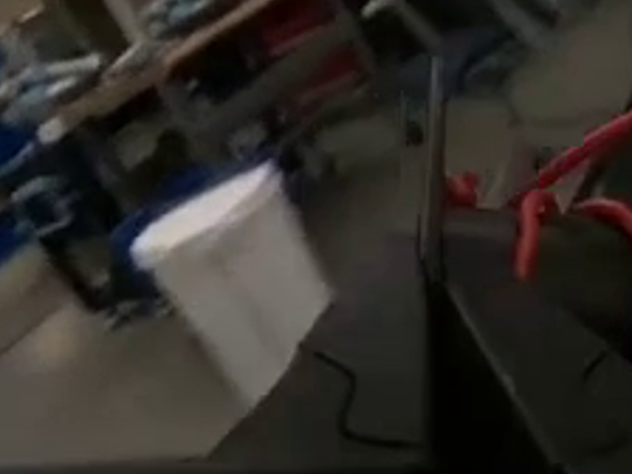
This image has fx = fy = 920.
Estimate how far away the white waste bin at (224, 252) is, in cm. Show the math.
Real span ≈ 39.1 cm
Opposite edges: (191, 322), (302, 236)
Span in the image = √((302 − 191)² + (322 − 236)²) = 140 px
Distance = focal length × real span ÷ span in the image = 920 × 39.1 ÷ 140 = 256.9 cm
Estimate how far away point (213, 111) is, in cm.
357.9
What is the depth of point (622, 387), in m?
0.068
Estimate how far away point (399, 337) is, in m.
0.076
